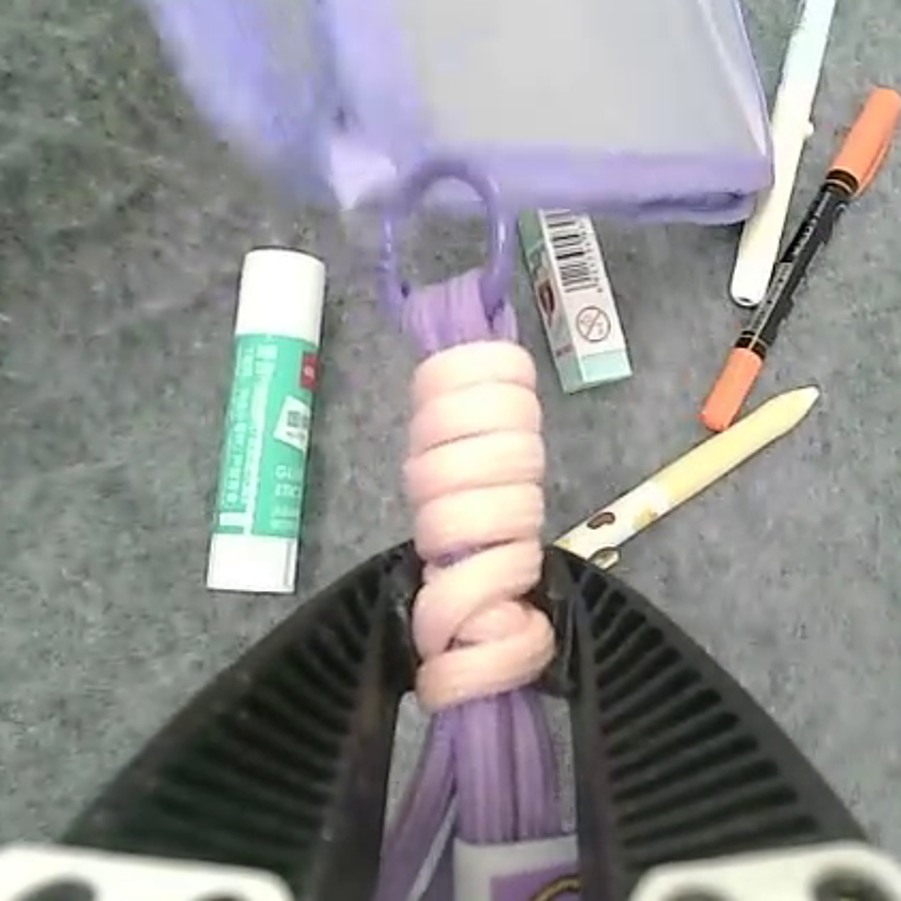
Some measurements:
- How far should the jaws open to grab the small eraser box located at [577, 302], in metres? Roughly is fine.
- 0.02 m
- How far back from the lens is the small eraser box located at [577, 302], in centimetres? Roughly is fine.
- 26 cm
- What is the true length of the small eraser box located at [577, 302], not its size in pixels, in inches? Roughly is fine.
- 2 in
